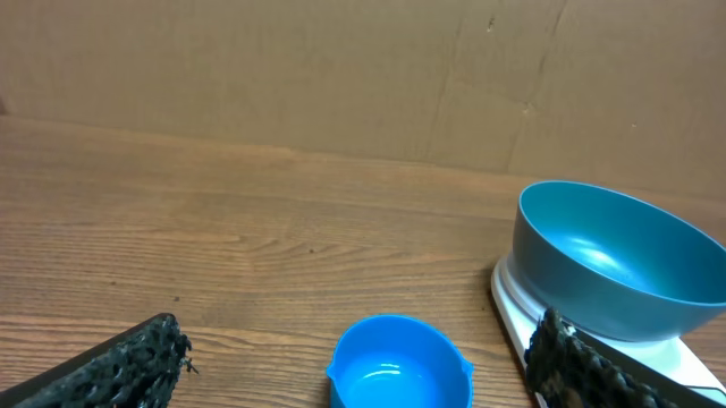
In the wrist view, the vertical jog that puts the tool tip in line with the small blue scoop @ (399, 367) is 0.150 metres down.
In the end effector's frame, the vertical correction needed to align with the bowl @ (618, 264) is 0.139 metres down.
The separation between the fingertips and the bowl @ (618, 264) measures 0.365 metres.
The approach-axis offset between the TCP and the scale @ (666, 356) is 0.142 metres.
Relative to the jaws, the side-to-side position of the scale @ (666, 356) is 0.246 metres right.
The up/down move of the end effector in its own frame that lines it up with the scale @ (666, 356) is 0.169 metres down.
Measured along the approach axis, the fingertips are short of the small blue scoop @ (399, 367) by 0.116 metres.
